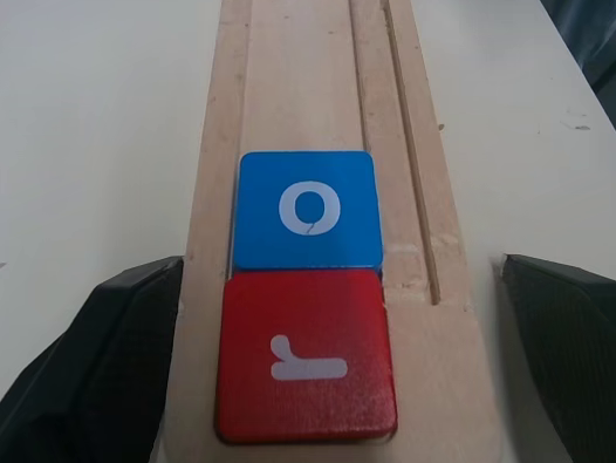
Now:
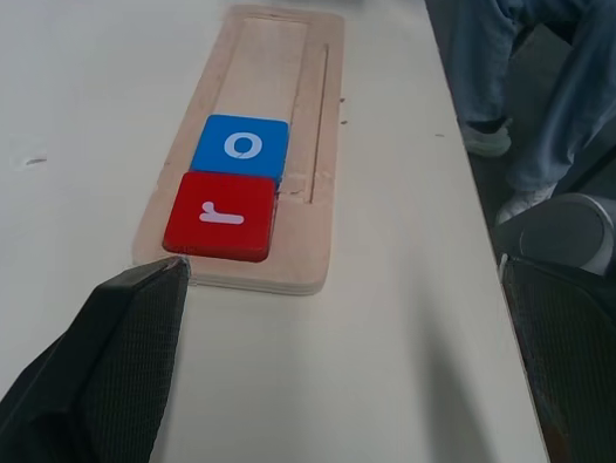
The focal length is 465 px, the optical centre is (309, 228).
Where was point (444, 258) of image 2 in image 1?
hidden
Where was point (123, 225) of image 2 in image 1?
hidden
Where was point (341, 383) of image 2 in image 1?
out of view
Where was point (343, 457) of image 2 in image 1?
out of view
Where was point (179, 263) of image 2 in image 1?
on the gripper
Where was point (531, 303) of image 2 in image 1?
on the gripper
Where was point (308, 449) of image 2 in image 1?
out of view
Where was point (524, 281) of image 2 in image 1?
on the gripper
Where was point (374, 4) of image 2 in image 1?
out of view
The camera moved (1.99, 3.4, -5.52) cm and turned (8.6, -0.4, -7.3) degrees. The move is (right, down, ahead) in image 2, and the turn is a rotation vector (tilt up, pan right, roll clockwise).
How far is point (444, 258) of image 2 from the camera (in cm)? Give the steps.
In image 1: hidden, so can't triangulate
Depth by eye ≈ 16.3 cm
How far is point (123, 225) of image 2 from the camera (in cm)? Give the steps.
In image 1: hidden, so can't triangulate
Depth by eye ≈ 15.9 cm
